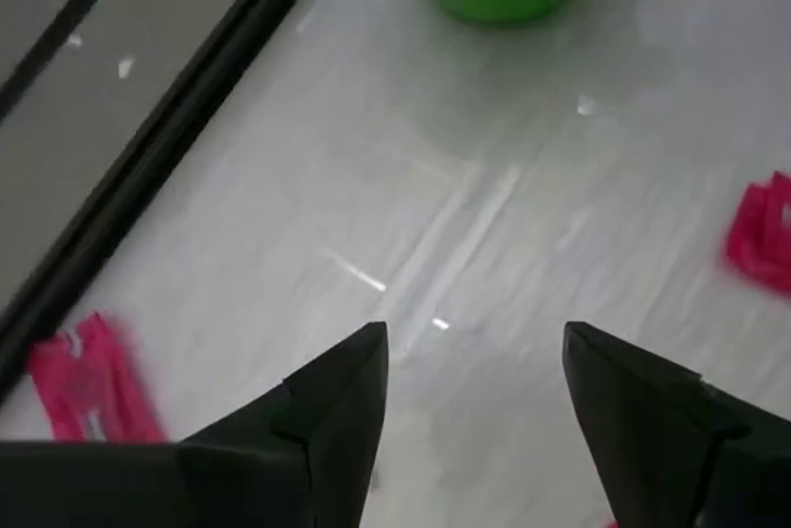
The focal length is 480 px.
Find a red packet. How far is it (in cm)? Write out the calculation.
Location: (90, 390)
Opposite edges: (49, 415), (135, 374)
Span in pixels = sqrt((135 - 49)^2 + (415 - 374)^2) = 95 px
Real span: about 5.0 cm
Depth = focal length * real span / span in pixels = 480 * 5.0 / 95 = 25.3 cm
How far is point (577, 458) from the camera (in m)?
0.248
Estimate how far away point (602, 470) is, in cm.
8.9
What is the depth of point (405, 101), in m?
0.285
